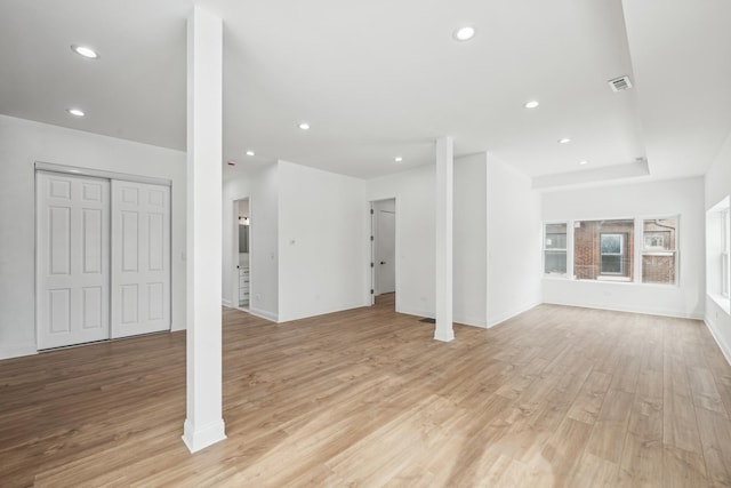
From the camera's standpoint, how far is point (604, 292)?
668cm

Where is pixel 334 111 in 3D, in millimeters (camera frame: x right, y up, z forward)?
(-354, 1492, 3594)

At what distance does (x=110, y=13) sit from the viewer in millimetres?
2098

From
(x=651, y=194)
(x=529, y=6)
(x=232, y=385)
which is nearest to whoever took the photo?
(x=529, y=6)

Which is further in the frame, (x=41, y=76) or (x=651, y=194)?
(x=651, y=194)

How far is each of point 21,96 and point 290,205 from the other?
3.42 metres

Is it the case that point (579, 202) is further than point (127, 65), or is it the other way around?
point (579, 202)

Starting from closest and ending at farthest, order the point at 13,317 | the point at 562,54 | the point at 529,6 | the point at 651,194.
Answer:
the point at 529,6 → the point at 562,54 → the point at 13,317 → the point at 651,194

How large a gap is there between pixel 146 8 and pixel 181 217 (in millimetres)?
3522

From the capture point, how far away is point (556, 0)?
1.97m

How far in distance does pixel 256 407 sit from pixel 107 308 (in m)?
3.34

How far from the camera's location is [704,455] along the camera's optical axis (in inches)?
81.0

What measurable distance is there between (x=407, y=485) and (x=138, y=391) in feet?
8.50

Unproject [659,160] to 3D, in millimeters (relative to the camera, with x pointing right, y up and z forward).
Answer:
(4335, 1229, 4703)

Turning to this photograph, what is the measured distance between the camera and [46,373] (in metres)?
3.35

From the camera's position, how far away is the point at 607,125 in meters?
3.90

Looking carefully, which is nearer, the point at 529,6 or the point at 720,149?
the point at 529,6

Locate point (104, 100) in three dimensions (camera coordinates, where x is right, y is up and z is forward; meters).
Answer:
(-2.72, 1.50, 3.33)

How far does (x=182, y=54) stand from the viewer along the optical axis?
257 cm

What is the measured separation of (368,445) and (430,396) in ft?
2.93

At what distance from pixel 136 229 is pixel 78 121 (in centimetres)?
152

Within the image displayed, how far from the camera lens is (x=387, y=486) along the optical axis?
69.9 inches

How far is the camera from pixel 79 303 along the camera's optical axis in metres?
4.27
